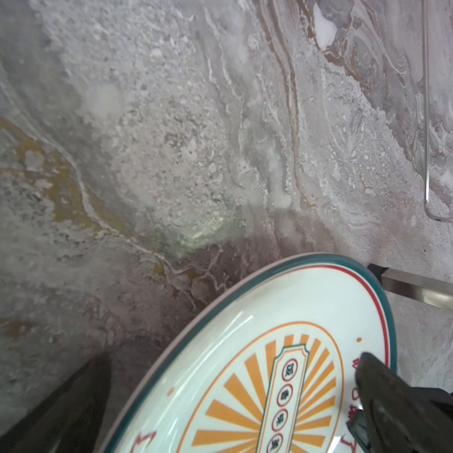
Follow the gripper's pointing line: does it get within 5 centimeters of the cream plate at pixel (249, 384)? yes
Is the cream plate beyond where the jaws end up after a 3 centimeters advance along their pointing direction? no
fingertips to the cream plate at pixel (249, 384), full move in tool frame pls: right 0.8 centimeters, down 3.6 centimeters, forward 1.6 centimeters
